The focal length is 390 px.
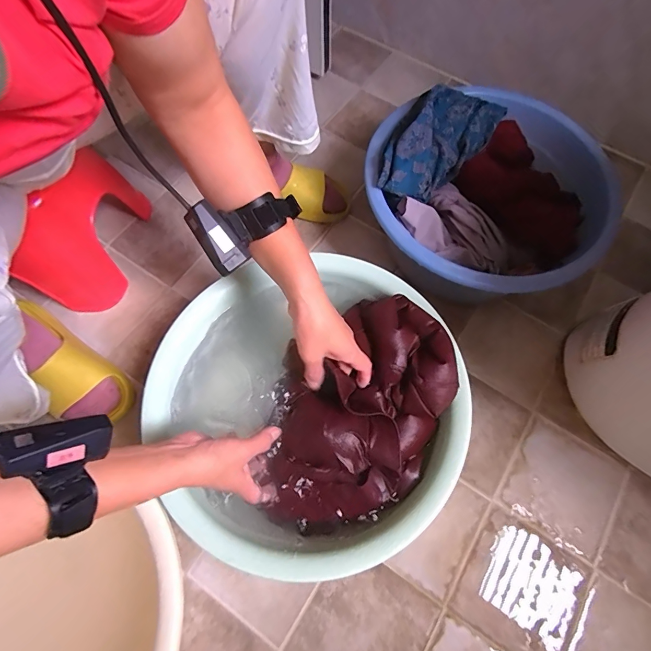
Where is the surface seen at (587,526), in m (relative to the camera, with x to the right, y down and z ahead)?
(0.366, 0.280, 0.526)

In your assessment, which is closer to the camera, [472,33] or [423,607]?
[423,607]

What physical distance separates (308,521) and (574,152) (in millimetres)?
661

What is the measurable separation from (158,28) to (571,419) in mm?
682

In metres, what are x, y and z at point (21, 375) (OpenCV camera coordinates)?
(-0.322, 0.053, 0.429)

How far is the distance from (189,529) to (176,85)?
1.389 ft

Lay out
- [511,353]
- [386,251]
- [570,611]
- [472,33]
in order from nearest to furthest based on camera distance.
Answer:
[570,611] → [511,353] → [386,251] → [472,33]

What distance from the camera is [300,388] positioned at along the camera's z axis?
1.635 feet

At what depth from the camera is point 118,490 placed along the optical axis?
335mm

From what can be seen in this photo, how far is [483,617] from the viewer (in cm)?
48.2

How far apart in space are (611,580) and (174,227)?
0.868 m

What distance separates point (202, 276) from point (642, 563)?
774mm

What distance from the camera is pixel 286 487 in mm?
460

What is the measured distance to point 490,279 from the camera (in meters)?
0.495

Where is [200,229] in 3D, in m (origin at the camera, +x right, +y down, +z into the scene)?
(-0.119, -0.093, 0.381)

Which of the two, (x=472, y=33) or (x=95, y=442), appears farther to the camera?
(x=472, y=33)

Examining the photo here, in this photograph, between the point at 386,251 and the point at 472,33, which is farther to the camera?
the point at 472,33

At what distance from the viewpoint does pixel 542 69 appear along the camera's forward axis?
0.758 m

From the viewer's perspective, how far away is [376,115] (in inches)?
32.53

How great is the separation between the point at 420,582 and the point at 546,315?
46.0cm

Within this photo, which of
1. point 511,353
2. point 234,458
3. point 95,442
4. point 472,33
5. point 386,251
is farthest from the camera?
point 472,33

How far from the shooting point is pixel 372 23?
87.5 centimetres

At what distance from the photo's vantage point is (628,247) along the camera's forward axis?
746 mm
